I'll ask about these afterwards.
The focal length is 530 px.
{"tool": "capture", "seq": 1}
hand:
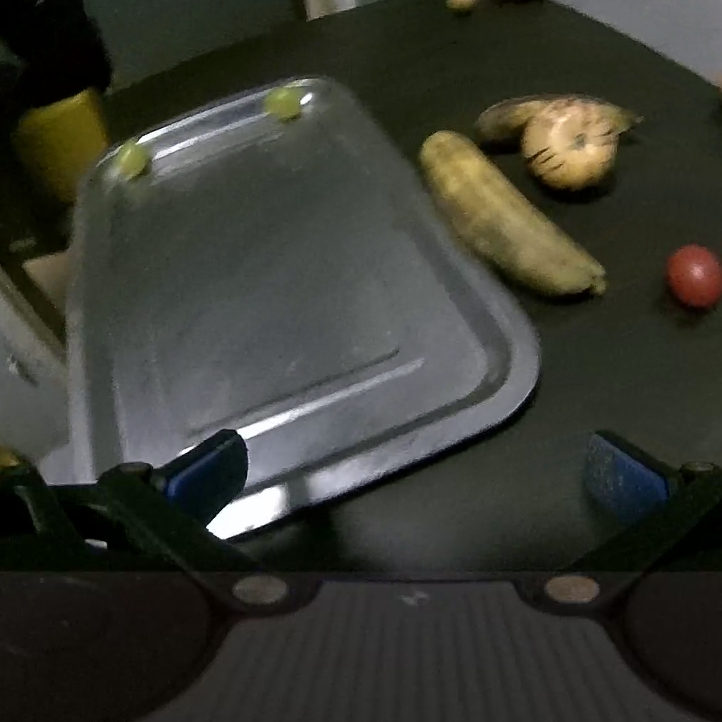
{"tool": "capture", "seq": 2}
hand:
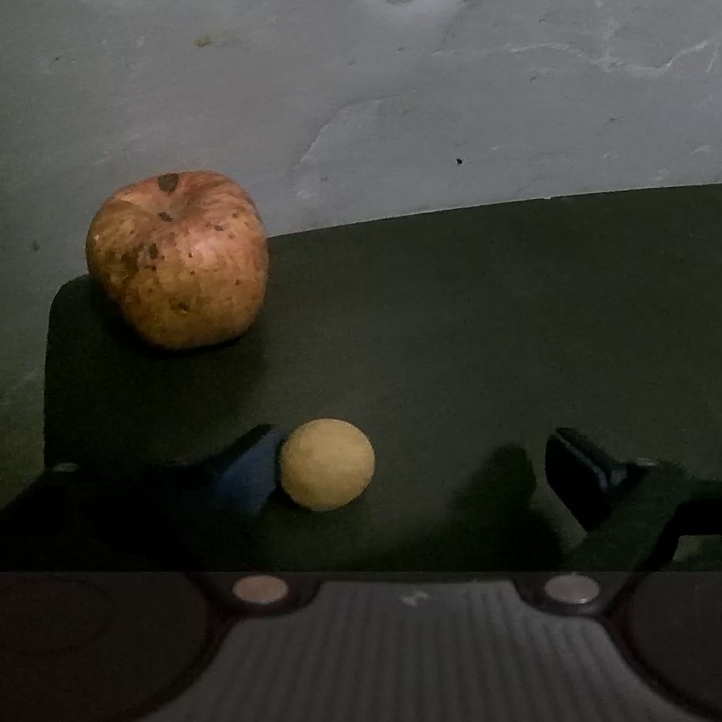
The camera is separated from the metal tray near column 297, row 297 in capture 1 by 27 cm.
